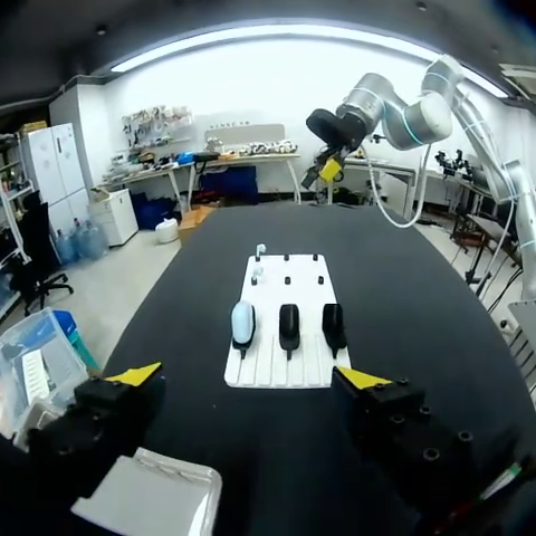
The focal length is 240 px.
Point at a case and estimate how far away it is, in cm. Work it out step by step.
Location: (243, 324)
Edge pixels: (243, 300), (243, 351)
Size in the image = 351 - 300 = 51 px
Actual size ≈ 6.3 cm
Distance = focal length · actual size / size in the image = 240 · 6.3 / 51 = 29.6 cm
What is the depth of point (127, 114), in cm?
253.9
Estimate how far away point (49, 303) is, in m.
1.729
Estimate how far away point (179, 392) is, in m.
0.268
